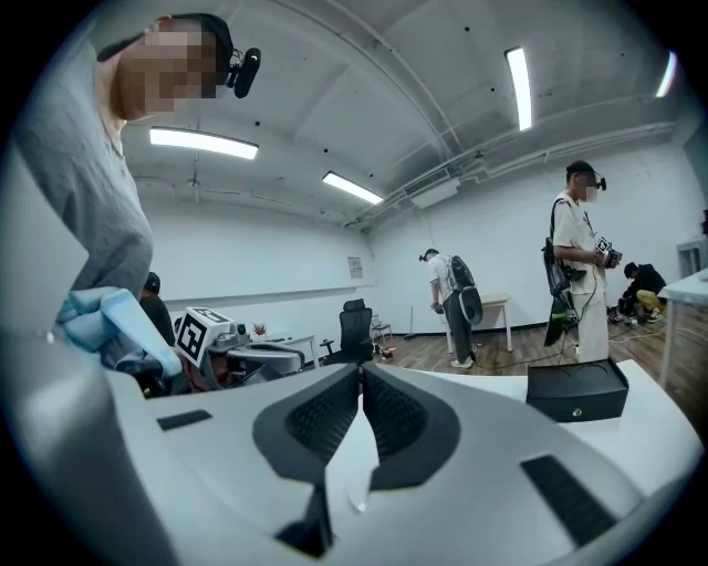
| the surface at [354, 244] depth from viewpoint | 4.38 meters. |
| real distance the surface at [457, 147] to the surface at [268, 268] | 4.06 meters. |
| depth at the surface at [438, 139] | 2.03 meters. |
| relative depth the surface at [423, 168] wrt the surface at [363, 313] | 0.60 meters. |
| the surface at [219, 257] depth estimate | 2.19 meters. |
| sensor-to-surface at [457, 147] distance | 2.27 meters. |
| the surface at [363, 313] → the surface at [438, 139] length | 2.96 meters. |
